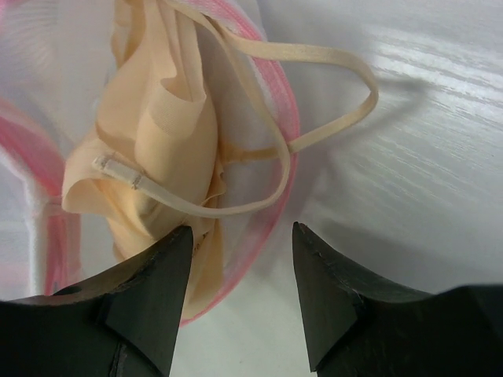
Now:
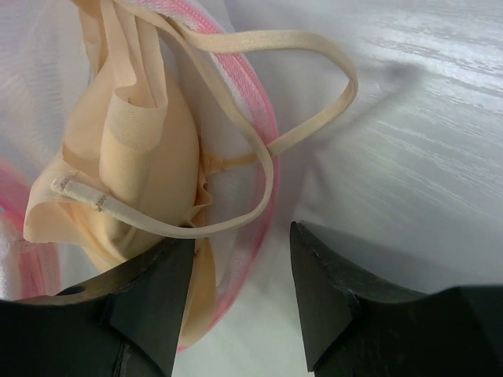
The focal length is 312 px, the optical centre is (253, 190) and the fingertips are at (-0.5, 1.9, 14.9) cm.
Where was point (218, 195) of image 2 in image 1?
[234, 187]
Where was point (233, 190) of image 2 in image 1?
[248, 183]
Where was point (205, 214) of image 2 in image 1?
[217, 202]
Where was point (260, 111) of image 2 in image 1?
[286, 112]
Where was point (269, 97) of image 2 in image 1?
[296, 100]
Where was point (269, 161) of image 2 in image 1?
[287, 157]
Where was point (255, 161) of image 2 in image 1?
[274, 156]
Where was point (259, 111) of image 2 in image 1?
[285, 111]
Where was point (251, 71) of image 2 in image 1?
[284, 77]
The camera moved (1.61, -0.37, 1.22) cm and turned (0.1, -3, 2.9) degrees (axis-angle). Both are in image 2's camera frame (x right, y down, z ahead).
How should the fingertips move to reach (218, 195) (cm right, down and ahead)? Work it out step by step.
Match in image 1: (234, 187)
Lens distortion: small
Corrected for the turn = (234, 187) rotated by (-0.1, 3, -2.9) degrees = (250, 188)
Parallax in x = 250 - 218 = 32 px
Pixels from centre = 250 - 253 = -3 px
Depth = (focal length * move right - pixels from centre * move ahead) / parallax = (312 * 1.61 - (-3) * 1.22) / 32 = (502.32 - (-3.66)) / 32 = 505.98 / 32 = 15.8 cm
Right of the camera = (x - centre x) * depth / focal length = (218 - 253) * 15.8 / 312 = -1.8 cm
Down from the camera = (y - centre y) * depth / focal length = (195 - 190) * 15.8 / 312 = 0.3 cm
From the fingertips = (right, down, depth) - fingertips = (-1.8, 0.3, 15.8) - (-0.5, 1.9, 14.9) = (-1.3, -1.6, 0.9) cm
Would closing now pinch that exact spot? no
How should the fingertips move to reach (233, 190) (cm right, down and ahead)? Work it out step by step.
Match in image 1: (248, 183)
Lens distortion: small
Corrected for the turn = (248, 183) rotated by (-0.1, 3, -2.9) degrees = (264, 183)
Parallax in x = 264 - 233 = 31 px
Pixels from centre = 264 - 253 = 11 px
Depth = (focal length * move right - pixels from centre * move ahead) / parallax = (312 * 1.61 - 11 * 1.22) / 31 = (502.32 - 13.42) / 31 = 488.9 / 31 = 15.8 cm
Right of the camera = (x - centre x) * depth / focal length = (233 - 253) * 15.8 / 312 = -1.0 cm
Down from the camera = (y - centre y) * depth / focal length = (190 - 190) * 15.8 / 312 = 0.0 cm
From the fingertips = (right, down, depth) - fingertips = (-1.0, 0.0, 15.8) - (-0.5, 1.9, 14.9) = (-0.5, -1.9, 0.9) cm
Would closing now pinch that exact spot? no
